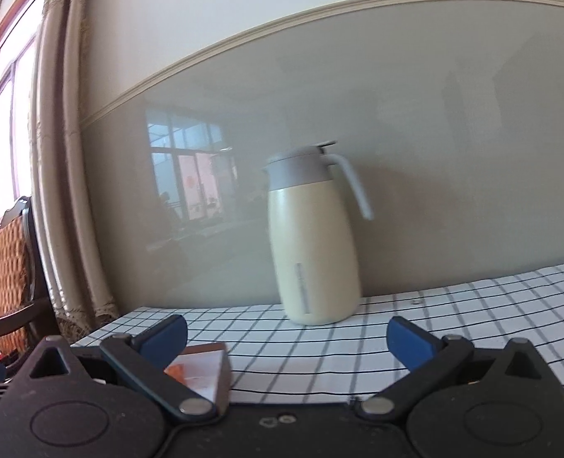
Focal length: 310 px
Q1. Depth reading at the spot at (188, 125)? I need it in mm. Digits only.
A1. 630

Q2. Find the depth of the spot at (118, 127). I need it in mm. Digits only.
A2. 703

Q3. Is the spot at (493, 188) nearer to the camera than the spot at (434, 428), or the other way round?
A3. spot at (434, 428)

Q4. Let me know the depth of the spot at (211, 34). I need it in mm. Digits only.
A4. 587

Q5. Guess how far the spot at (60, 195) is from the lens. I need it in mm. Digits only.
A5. 664

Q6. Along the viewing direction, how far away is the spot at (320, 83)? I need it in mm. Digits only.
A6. 527

